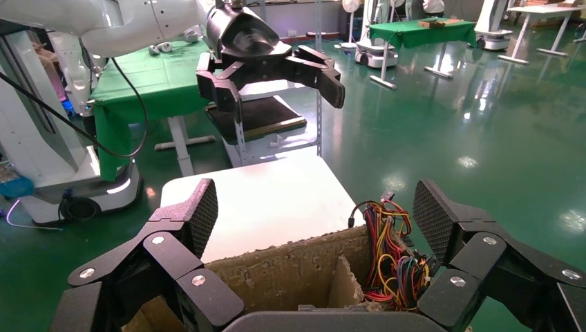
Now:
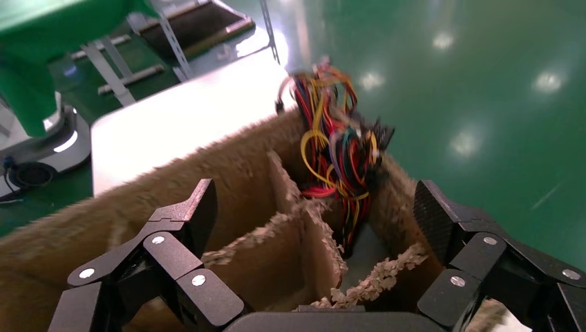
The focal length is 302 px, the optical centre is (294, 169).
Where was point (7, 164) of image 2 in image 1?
[65, 196]
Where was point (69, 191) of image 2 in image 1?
[103, 230]
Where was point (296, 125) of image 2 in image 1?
[362, 238]
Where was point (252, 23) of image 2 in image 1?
[304, 121]
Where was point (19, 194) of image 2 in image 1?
[61, 223]
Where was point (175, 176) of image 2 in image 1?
[269, 258]
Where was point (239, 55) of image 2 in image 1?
[288, 146]
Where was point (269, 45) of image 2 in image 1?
[316, 143]
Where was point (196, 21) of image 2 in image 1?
[257, 110]
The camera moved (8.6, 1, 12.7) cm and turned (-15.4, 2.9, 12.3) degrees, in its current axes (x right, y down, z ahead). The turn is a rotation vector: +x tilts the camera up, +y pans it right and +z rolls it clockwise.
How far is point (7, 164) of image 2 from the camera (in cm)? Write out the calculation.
Same point in image 1: (65, 196)
Lens distortion: small
With the camera's turn undone = (65, 196) rotated by (15.4, -2.9, -12.3) degrees = (45, 166)
Shift in x = 45 − 7 = 38 px
Pixels from centre = 45 − 294 = -249 px
Depth = (focal length × move right − pixels from centre × move ahead) ÷ shift = (302 × 8.6 − (-249) × 12.7) ÷ 38 = (2597.2 − (-3162.3)) ÷ 38 = 5759.5 ÷ 38 = 151.6 cm
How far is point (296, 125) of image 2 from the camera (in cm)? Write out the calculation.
Same point in image 1: (362, 238)
Lens distortion: small
With the camera's turn undone = (362, 238) rotated by (15.4, -2.9, -12.3) degrees = (349, 142)
Shift in x = 349 − 296 = 53 px
Pixels from centre = 349 − 294 = 55 px
Depth = (focal length × move right − pixels from centre × move ahead) ÷ shift = (302 × 8.6 − 55 × 12.7) ÷ 53 = (2597.2 − 698.5) ÷ 53 = 1898.7 ÷ 53 = 35.8 cm
